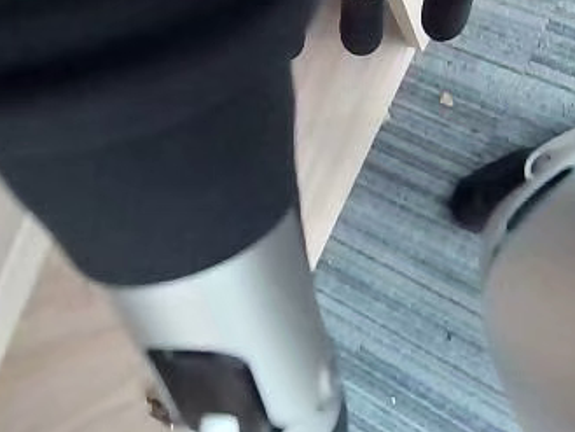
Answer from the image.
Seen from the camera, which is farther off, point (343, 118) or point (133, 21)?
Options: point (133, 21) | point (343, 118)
point (343, 118)
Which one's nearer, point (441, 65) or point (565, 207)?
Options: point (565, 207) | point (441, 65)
point (565, 207)
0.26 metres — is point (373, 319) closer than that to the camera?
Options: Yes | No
No
